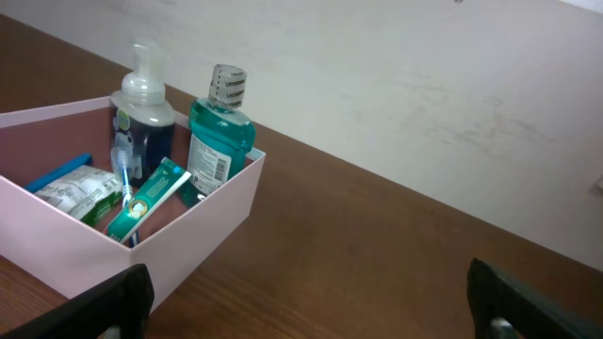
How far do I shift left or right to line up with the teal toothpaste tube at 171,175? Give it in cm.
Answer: 13.9 cm to the left
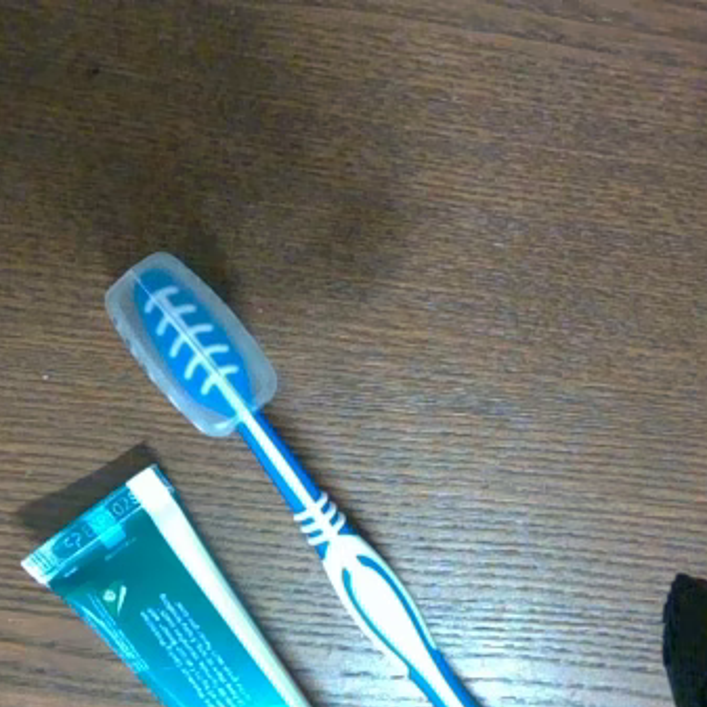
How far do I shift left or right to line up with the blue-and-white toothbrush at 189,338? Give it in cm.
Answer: 1.9 cm to the left
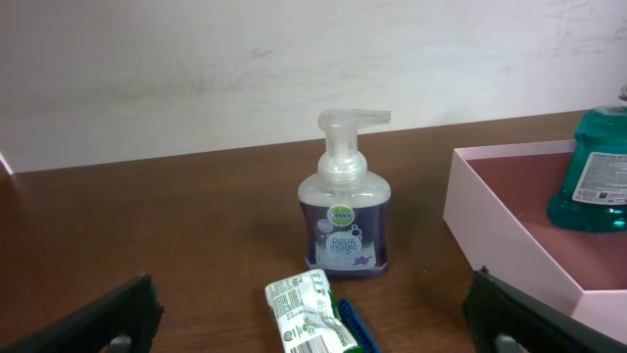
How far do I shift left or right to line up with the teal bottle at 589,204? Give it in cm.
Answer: 28.1 cm to the right
